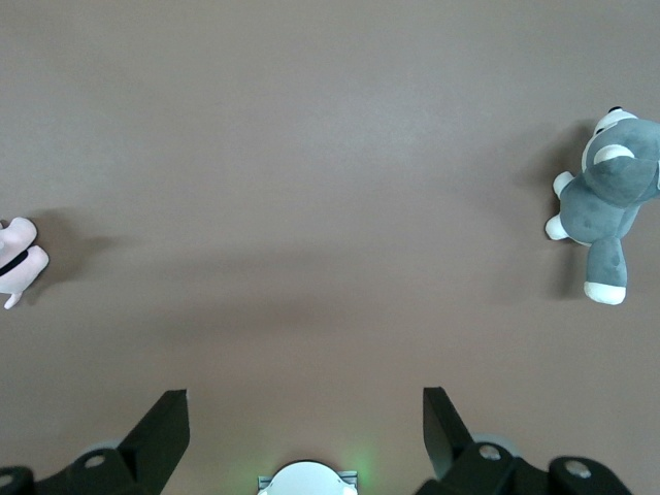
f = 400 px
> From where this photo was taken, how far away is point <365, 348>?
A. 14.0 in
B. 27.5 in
B
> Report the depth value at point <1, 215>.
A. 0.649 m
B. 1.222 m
A
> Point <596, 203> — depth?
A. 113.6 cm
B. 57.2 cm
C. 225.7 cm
B
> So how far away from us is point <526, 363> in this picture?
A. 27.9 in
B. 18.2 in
A
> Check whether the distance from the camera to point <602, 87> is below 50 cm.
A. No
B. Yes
A
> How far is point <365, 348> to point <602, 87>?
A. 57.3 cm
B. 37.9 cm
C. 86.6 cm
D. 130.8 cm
A
